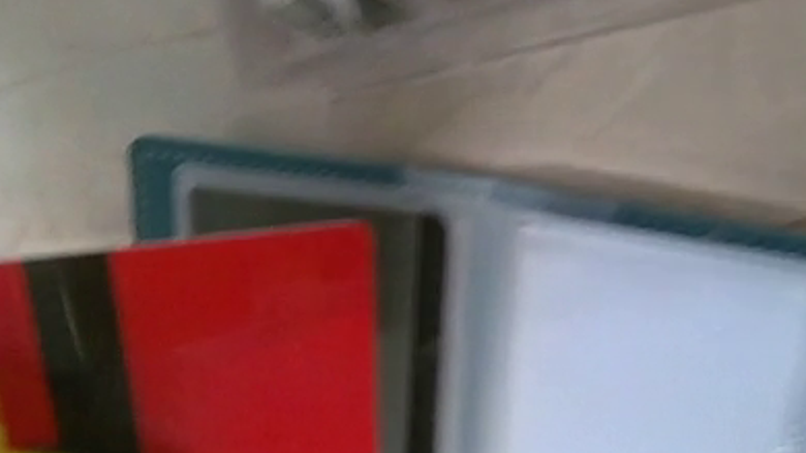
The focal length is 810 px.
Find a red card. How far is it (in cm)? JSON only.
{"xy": [238, 389], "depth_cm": 12.4}
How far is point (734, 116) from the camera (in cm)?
13.5
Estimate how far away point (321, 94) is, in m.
0.16
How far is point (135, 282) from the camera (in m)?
0.11
